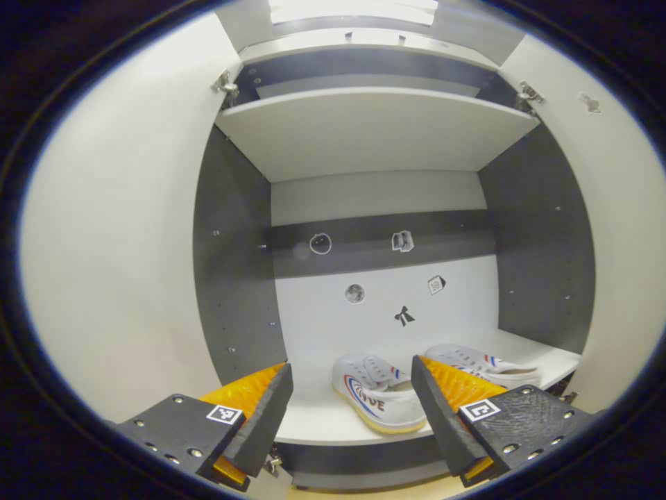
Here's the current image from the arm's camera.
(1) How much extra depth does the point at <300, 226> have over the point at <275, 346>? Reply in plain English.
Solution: Measured from the camera, the point at <300, 226> sits behind the point at <275, 346> by 7.7 cm.
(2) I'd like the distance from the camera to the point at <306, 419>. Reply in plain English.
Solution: The range from the camera to the point at <306, 419> is 22.5 cm.
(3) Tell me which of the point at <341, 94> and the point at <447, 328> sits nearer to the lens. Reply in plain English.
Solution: From the camera's viewpoint, the closer of the point at <341, 94> and the point at <447, 328> is the point at <341, 94>.
